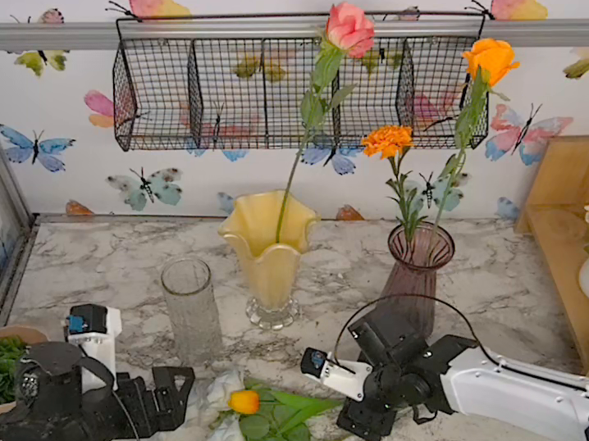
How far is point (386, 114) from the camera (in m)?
1.025
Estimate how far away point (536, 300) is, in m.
1.113
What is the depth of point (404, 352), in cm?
72.9
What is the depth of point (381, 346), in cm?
74.6
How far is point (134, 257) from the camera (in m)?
1.177
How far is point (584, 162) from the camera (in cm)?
108.0
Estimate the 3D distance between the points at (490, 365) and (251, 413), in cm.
39.8
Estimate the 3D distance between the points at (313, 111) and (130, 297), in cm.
48.4
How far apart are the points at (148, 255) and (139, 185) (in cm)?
14.3
